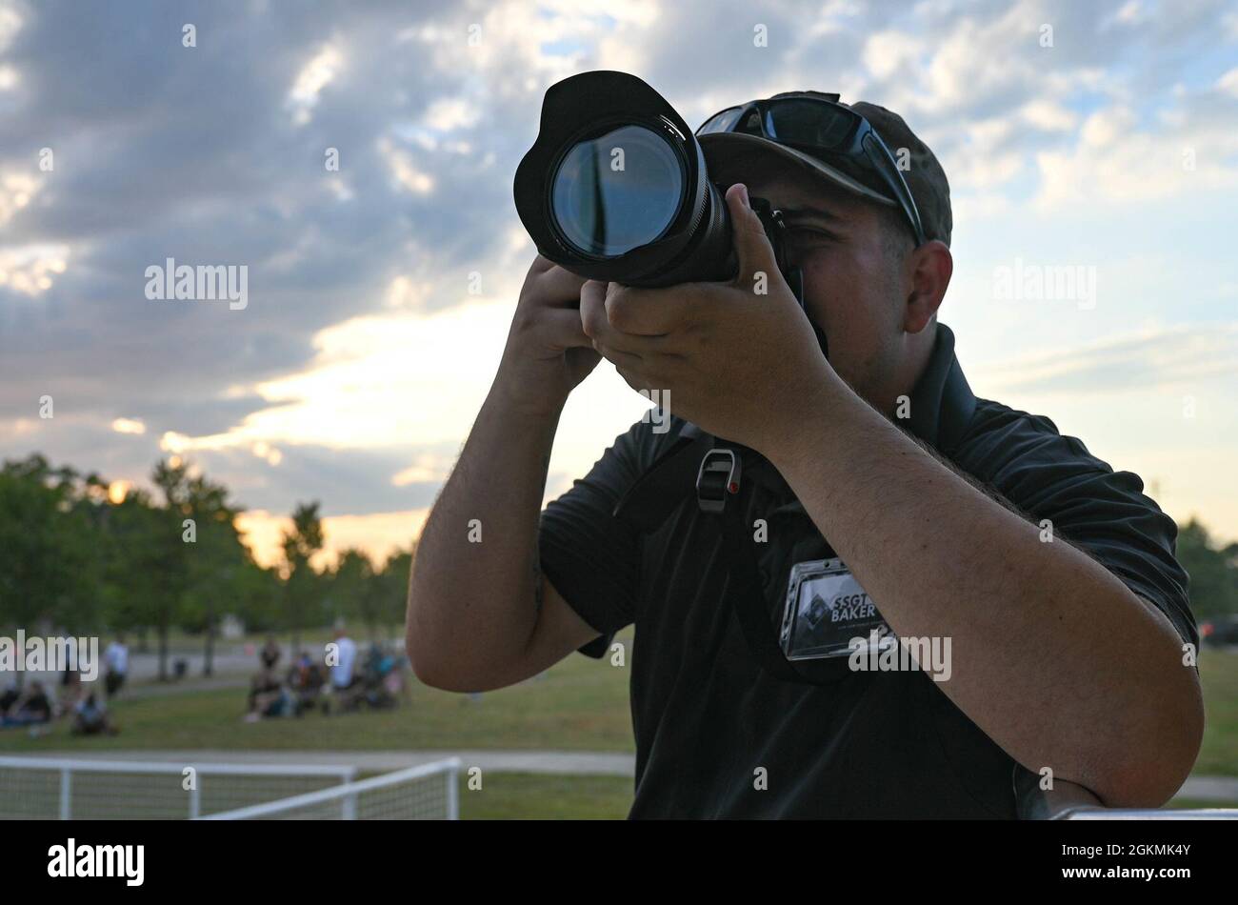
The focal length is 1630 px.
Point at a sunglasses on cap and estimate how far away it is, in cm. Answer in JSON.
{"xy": [822, 139], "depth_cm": 123.1}
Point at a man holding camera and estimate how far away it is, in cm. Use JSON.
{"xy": [804, 508], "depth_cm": 113.3}
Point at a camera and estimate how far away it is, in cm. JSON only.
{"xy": [628, 190], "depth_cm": 104.5}
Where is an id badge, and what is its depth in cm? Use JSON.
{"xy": [828, 613], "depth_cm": 117.2}
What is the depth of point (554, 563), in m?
1.38
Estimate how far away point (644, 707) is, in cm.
130.4
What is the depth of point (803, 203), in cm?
121.4
